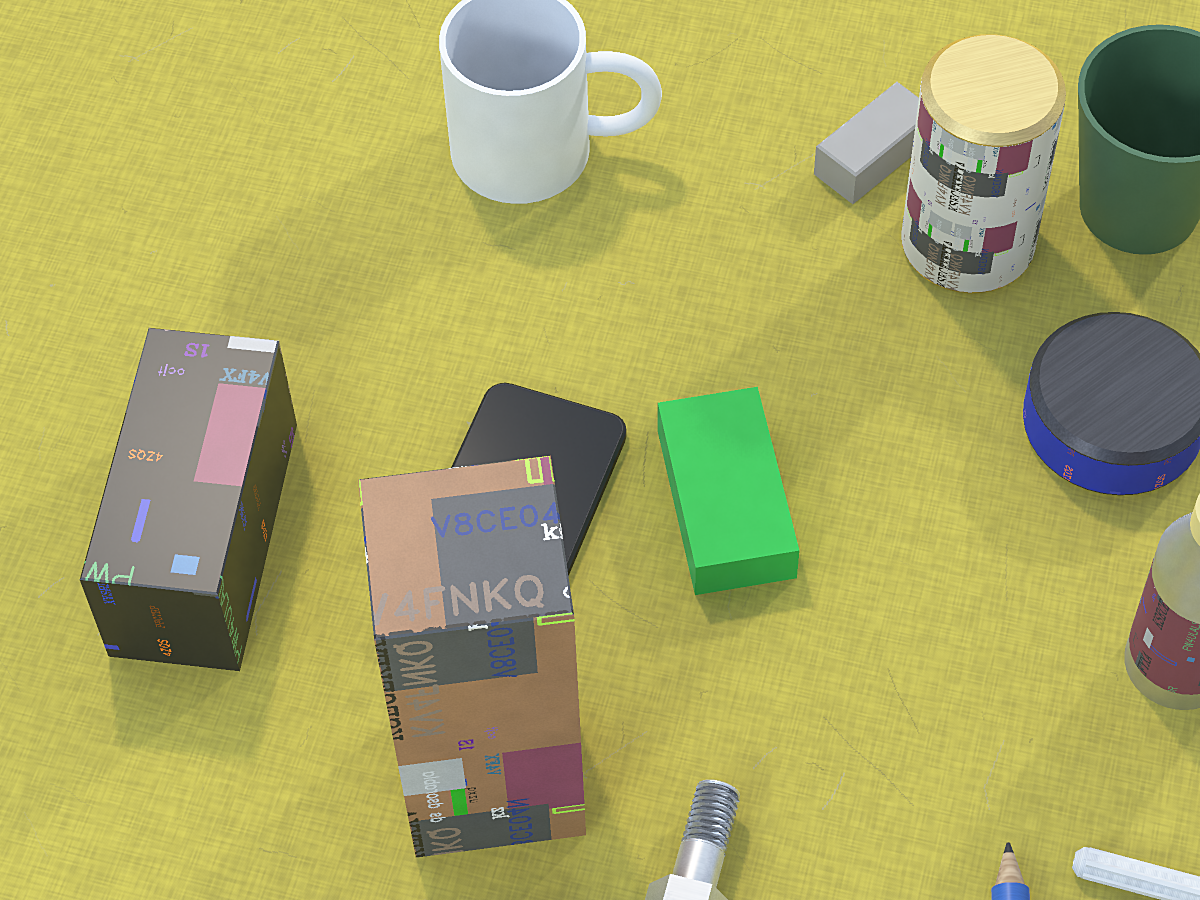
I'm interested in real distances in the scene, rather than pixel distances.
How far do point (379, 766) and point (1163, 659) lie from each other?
0.344 meters

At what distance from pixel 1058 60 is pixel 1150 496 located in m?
0.265

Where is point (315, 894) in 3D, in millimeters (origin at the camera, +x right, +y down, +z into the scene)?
(-122, 190, 1126)

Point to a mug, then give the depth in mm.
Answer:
(535, 122), 1271 mm

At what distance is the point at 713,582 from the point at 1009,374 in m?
0.187

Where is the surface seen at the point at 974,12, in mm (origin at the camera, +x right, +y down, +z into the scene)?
(197, -230, 1385)

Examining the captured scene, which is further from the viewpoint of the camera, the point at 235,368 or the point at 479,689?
the point at 235,368

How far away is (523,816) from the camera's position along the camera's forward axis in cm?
111.3

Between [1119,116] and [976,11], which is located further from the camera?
[976,11]

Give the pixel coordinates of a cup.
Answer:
(1148, 118)

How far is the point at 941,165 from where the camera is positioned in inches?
47.77

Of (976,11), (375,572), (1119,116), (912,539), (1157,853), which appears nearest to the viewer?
(375,572)

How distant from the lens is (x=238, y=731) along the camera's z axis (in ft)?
3.832

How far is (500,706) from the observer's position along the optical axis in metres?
1.024

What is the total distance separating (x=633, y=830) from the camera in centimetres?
113.9

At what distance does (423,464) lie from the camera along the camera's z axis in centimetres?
124.1

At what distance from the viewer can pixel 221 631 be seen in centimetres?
115.2

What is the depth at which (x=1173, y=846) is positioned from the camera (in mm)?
1131

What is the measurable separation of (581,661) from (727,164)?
11.49 inches
